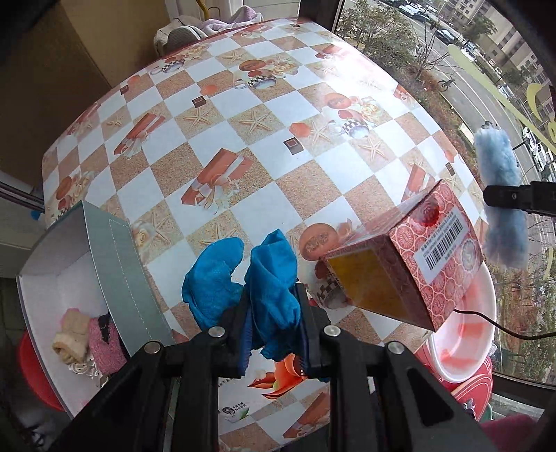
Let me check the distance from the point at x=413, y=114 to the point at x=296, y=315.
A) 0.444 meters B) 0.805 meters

A

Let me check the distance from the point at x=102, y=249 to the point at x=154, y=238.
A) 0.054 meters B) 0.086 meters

B

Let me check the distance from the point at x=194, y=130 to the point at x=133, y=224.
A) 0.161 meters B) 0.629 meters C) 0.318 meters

A

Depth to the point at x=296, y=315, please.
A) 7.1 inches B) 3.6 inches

B

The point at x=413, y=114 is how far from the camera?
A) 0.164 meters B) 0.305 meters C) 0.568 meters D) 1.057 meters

B

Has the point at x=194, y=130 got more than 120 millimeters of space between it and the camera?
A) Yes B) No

A

